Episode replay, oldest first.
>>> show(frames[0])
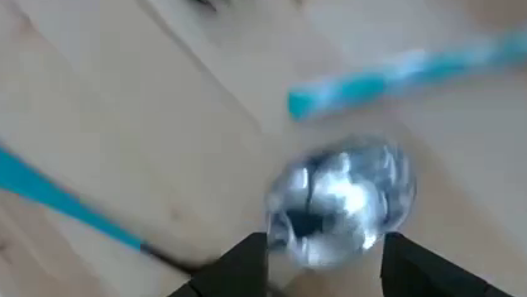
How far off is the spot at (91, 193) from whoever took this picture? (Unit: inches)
6.9 in
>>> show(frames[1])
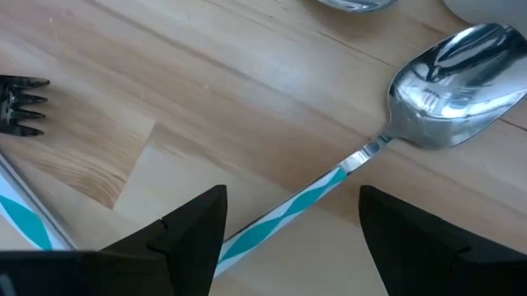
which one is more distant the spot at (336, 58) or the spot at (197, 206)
the spot at (336, 58)
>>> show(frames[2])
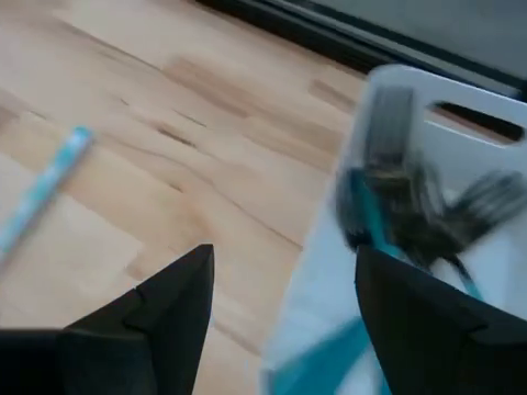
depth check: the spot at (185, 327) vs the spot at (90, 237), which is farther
the spot at (90, 237)
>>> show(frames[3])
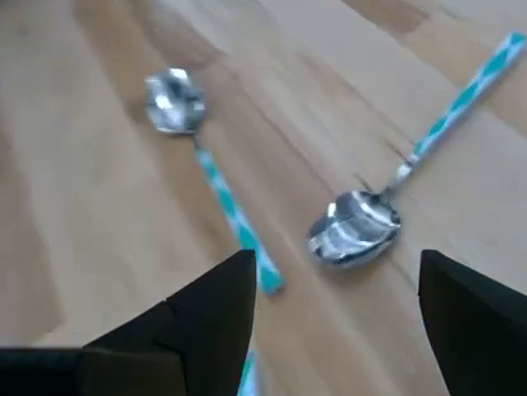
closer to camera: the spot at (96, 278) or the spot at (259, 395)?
the spot at (259, 395)
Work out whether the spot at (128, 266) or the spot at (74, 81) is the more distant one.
the spot at (74, 81)
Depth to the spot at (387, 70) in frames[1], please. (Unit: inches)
4.3 in
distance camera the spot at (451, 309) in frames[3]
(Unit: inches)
3.3 in
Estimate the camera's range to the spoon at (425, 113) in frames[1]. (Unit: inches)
3.9 in
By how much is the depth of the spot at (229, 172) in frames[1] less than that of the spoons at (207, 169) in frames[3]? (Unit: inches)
5.6 in
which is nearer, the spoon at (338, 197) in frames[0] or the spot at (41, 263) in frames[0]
the spoon at (338, 197) in frames[0]
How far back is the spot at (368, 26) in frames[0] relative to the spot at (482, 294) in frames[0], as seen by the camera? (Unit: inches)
3.7 in
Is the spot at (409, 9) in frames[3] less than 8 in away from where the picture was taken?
no
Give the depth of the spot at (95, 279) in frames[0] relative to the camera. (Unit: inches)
6.8 in
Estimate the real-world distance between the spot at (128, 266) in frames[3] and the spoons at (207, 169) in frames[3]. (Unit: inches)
2.9 in
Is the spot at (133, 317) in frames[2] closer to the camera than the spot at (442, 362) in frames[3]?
yes
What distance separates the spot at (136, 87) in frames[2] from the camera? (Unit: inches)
11.4 in
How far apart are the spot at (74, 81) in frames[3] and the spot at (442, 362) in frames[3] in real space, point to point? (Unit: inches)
13.7 in
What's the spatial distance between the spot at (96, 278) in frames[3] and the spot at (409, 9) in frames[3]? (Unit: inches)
10.3 in
